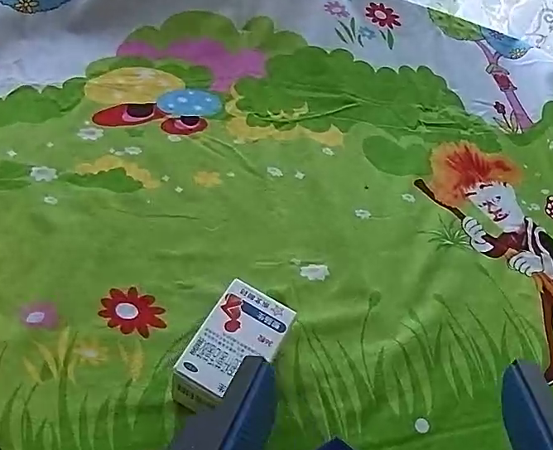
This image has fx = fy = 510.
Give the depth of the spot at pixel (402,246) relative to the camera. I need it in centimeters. Maybe 38.5 cm.
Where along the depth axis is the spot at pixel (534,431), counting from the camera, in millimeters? About 84 mm from the camera.
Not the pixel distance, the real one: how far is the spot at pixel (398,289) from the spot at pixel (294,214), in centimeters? Around 9.4 cm.
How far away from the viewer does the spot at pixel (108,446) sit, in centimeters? The spot at pixel (108,446) sits about 24.4 cm away.
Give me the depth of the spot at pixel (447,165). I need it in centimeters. About 47.1 cm.
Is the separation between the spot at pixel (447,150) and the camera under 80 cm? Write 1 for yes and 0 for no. 1
